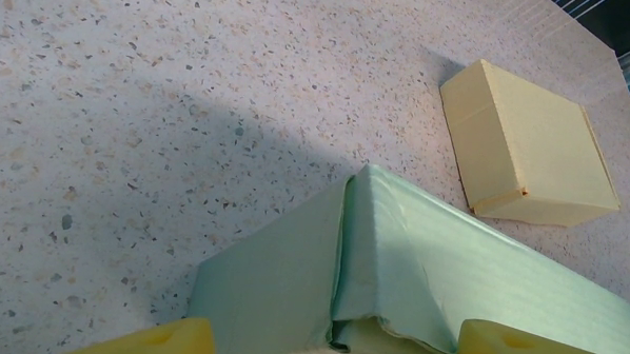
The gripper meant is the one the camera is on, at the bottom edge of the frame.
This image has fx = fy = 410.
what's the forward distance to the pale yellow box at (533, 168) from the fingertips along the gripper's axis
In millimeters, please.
189 mm
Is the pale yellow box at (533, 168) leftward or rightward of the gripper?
Right
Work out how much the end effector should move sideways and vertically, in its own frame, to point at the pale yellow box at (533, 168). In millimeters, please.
Right 134 mm; down 39 mm
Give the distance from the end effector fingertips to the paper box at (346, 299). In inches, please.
0.7 in
